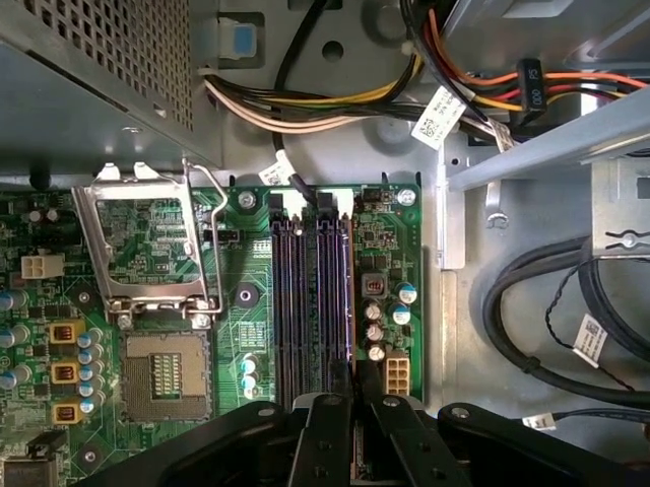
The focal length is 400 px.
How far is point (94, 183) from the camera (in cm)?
15.5
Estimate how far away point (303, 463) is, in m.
0.079
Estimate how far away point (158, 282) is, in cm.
18.1
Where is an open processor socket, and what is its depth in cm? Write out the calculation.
Pixel: (168, 380)
Edge pixels: (164, 332), (167, 419)
Apparent span = √((167 − 164)² + (419 − 332)²) = 87 px
True span ≈ 4.0 cm
Distance from the camera = focal length × true span ÷ apparent span = 400 × 4.0 ÷ 87 = 18.4 cm
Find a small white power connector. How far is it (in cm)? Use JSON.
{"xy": [395, 375], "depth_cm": 17.2}
